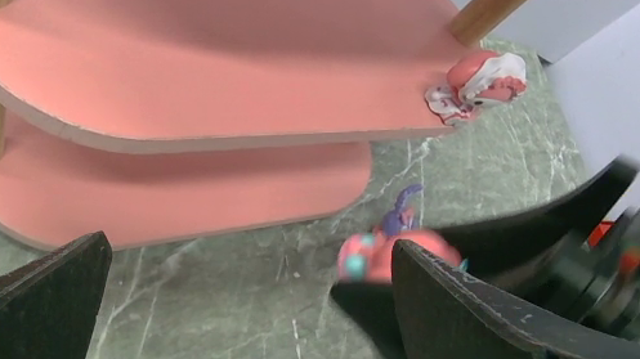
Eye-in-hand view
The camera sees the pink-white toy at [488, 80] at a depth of 31.9 cm.
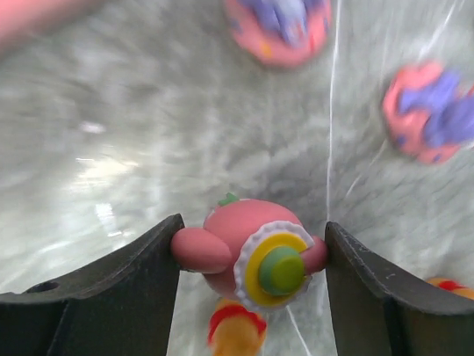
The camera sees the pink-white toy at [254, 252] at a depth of 12.1 cm.
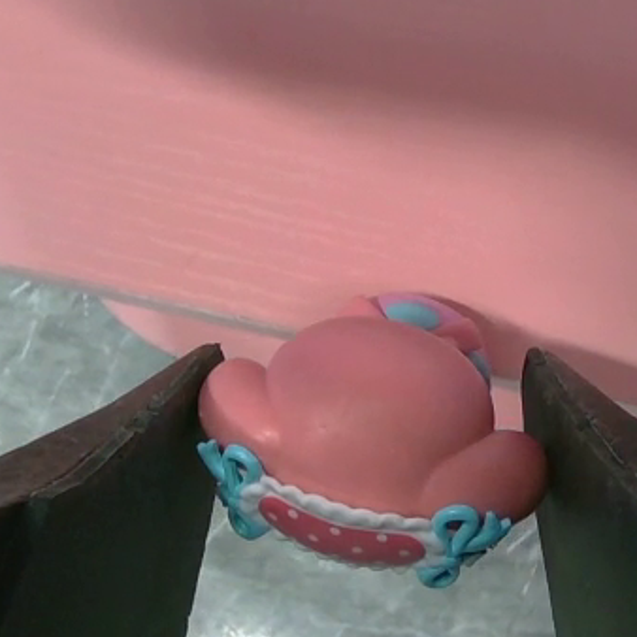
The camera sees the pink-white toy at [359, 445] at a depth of 11.0 cm.
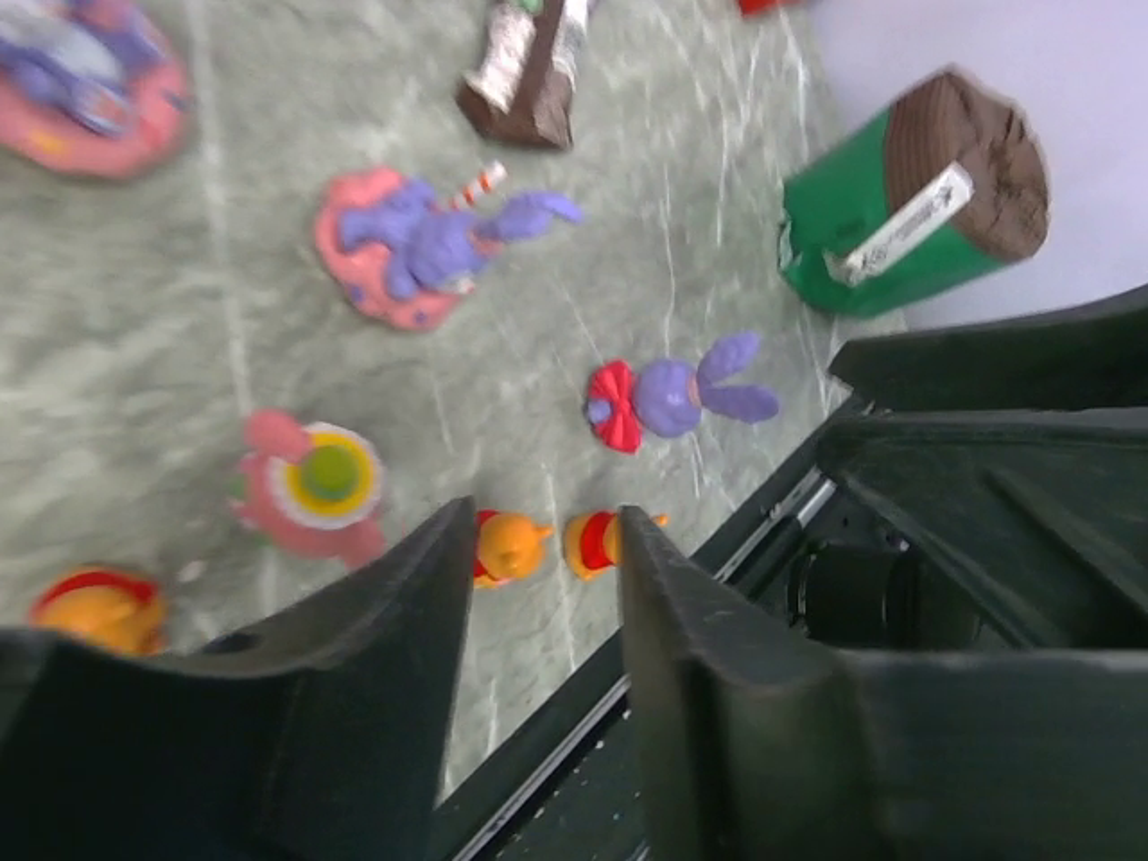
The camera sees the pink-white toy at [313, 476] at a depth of 20.5 cm.
